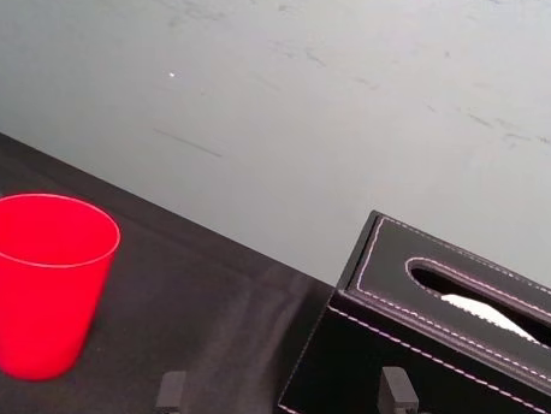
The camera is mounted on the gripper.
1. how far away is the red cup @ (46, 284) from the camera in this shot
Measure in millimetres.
About 196 millimetres
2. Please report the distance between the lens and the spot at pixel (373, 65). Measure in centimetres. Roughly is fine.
About 63 centimetres
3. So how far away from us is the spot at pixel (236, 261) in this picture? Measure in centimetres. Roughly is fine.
About 40 centimetres
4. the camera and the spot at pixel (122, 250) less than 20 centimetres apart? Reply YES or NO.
NO
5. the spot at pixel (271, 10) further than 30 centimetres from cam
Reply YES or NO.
YES
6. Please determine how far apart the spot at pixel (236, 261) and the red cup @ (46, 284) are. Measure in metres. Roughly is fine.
About 0.22 metres
